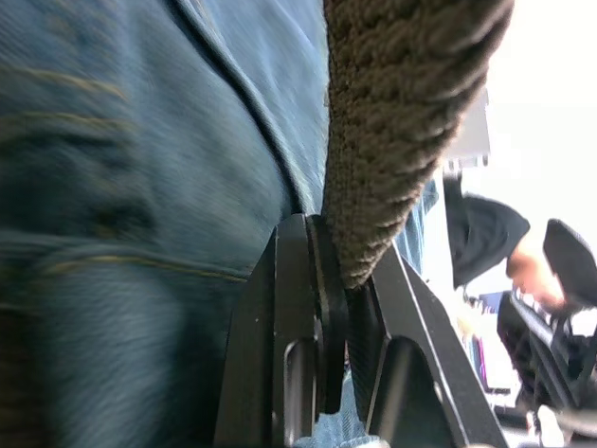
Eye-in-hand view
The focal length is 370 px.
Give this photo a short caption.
A black gripper holds a brown woven strap beside blue denim.

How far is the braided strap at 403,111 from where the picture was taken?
about 5.2cm

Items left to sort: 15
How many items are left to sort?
15 items

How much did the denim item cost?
Can't tell from the photo.

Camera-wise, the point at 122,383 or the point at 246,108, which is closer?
the point at 122,383

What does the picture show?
A close-up of black gripper fingers pinching a brown woven band next to blue denim fabric, with a bright, blurry background.

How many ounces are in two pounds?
There are 32 ounces in two pounds.

